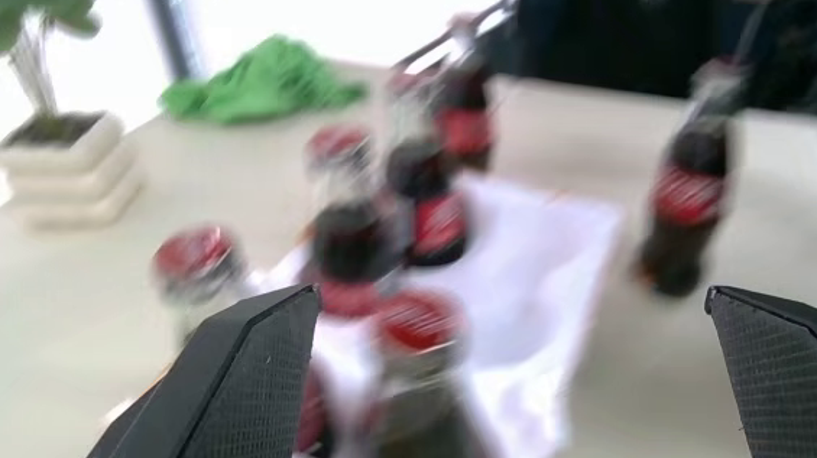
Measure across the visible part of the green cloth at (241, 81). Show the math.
Physical span ~ 20.8 cm
Edges: (162, 94), (331, 68)
Span in pixels = sqrt((331 - 162)**2 + (94 - 68)**2) = 171 px
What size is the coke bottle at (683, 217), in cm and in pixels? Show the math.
Physical span ~ 16.0 cm
Edges: (663, 294), (721, 81)
Span in pixels = sqrt((721 - 663)**2 + (294 - 81)**2) = 221 px
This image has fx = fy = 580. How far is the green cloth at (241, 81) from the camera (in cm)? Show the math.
Distance = focal length * physical span / span in pixels = 580 * 20.8 / 171 = 70.5 cm
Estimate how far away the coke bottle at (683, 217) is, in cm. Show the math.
Distance = focal length * physical span / span in pixels = 580 * 16.0 / 221 = 42.0 cm
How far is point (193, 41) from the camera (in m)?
1.050
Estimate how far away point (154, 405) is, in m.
0.062
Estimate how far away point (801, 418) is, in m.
0.076
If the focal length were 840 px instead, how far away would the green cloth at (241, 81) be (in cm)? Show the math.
Distance = focal length * physical span / span in pixels = 840 * 20.8 / 171 = 102.2 cm
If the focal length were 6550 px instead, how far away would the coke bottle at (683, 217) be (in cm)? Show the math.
Distance = focal length * physical span / span in pixels = 6550 * 16.0 / 221 = 474.2 cm
